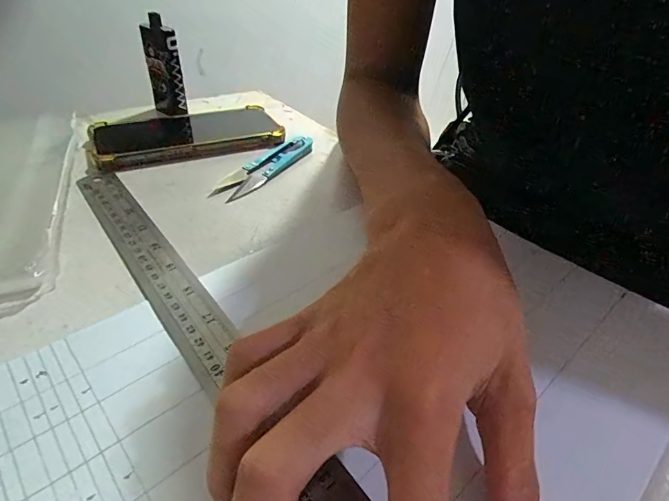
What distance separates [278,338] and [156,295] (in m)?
0.100

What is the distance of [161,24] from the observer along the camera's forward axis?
0.403 meters

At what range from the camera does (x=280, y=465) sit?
0.114 metres

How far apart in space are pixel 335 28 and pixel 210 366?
557 millimetres

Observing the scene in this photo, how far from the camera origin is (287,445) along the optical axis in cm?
11.7

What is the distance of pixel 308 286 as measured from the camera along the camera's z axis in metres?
0.240

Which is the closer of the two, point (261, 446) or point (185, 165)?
point (261, 446)

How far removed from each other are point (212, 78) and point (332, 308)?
15.67 inches

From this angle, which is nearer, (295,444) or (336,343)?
(295,444)

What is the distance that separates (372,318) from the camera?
15.0 cm

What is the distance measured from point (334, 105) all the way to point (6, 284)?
0.503 metres

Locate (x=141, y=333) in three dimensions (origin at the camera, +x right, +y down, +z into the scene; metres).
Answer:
(-0.097, 0.042, 0.209)

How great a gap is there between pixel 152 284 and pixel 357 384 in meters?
0.152

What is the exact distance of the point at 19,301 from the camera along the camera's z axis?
0.728ft

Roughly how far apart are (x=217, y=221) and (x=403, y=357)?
19.4 centimetres

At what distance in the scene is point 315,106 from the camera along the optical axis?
0.607m

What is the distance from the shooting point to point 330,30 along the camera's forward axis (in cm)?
59.6

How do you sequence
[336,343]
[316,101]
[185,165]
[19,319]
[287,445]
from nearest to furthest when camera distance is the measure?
1. [287,445]
2. [336,343]
3. [19,319]
4. [185,165]
5. [316,101]

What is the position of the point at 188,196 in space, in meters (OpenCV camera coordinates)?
(-0.111, -0.041, 0.315)

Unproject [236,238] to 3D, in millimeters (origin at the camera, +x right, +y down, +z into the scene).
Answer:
(-65, -8, 275)

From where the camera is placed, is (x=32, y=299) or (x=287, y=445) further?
(x=32, y=299)

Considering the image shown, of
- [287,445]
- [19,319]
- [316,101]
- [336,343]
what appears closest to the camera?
[287,445]

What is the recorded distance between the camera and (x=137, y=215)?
287 mm
